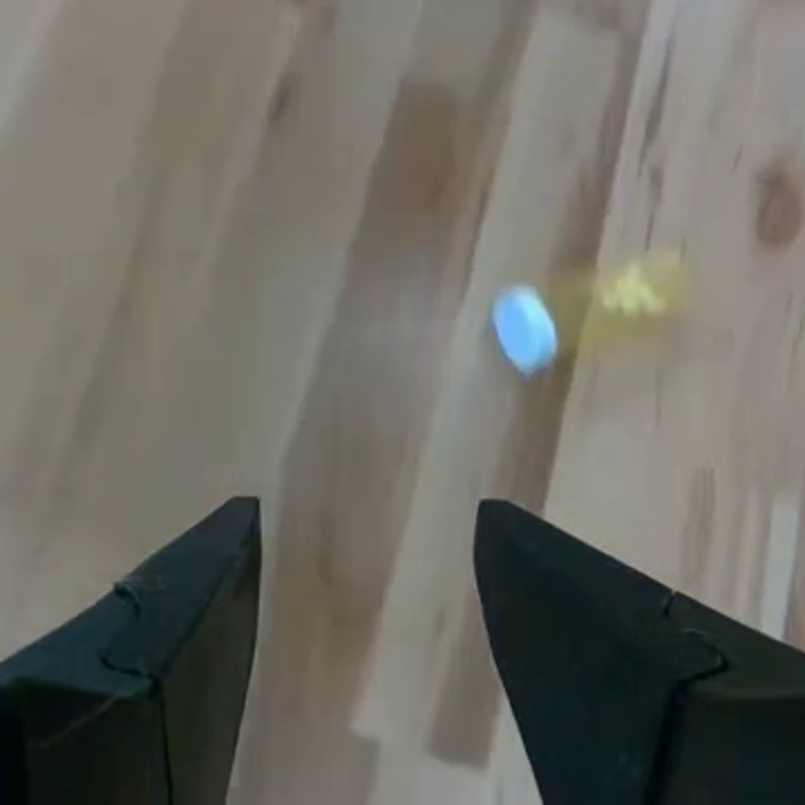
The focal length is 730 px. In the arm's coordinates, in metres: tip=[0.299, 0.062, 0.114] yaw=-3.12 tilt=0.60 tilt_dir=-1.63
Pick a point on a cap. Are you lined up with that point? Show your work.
Cap: pixel (526, 332)
Spot straight below the gripper: (326, 564)
Error right in the picture ≈ 0.065 m
Error up in the picture ≈ 0.074 m
Picture right, in the arm's axes = (cos(yaw), sin(yaw)) = (cos(-3.12), sin(-3.12)) = (-1.000, -0.022)
Picture up, in the arm's axes = (-sin(yaw), cos(yaw)) = (0.022, -1.000)
Move = error right × picture right + error up × picture up = 0.065 × (-1.000, -0.022) + 0.074 × (0.022, -1.000) = (-0.063, -0.075) m
Target = tip + move = (0.299, 0.062) + (-0.063, -0.075) = (0.236, -0.013) m
Length of the move = √((-0.063)² + (-0.075)²) = 0.098 m
Lined up (within 0.02 m)? 0.098 ≥ 0.02, so no
